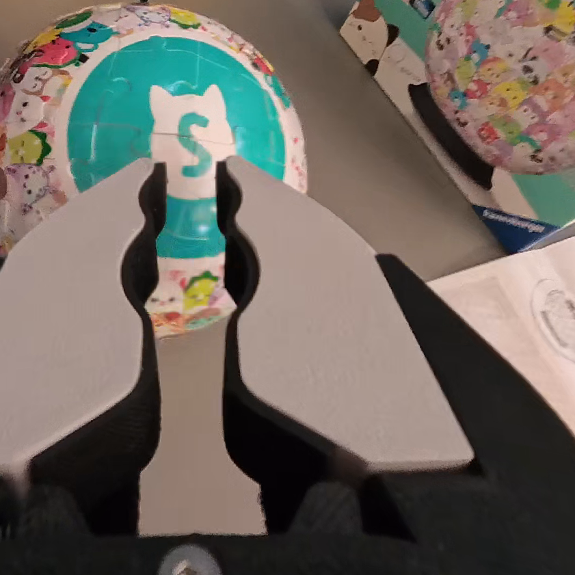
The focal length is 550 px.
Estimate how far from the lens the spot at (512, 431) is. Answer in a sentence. The spot at (512, 431) sits about 7.6cm away.
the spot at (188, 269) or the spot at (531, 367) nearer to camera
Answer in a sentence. The closer one is the spot at (188, 269).
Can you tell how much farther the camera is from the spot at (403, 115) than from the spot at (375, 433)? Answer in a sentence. It's 30.1cm farther away.
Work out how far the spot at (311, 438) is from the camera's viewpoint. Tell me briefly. 7.2cm, roughly.
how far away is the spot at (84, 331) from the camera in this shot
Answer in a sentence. The spot at (84, 331) sits about 7.9cm away.
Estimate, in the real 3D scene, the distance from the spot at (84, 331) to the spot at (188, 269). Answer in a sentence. The distance is about 8.6cm.
